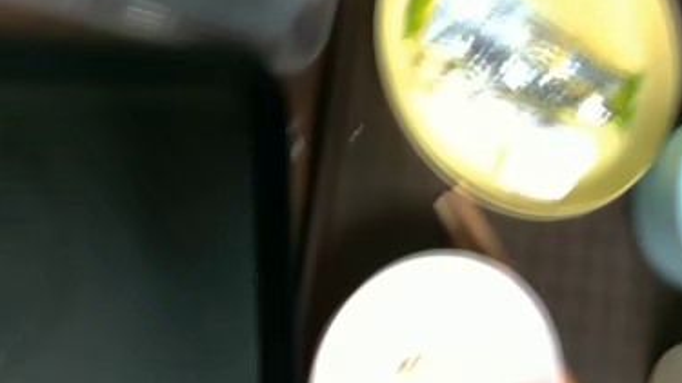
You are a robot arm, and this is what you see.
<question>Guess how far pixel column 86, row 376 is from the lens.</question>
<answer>0.251 m</answer>
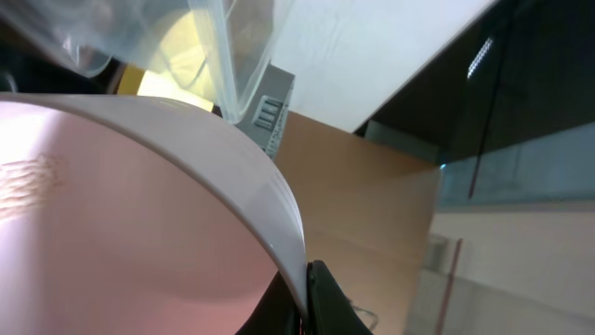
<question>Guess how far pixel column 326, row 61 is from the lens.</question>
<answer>0.784 m</answer>
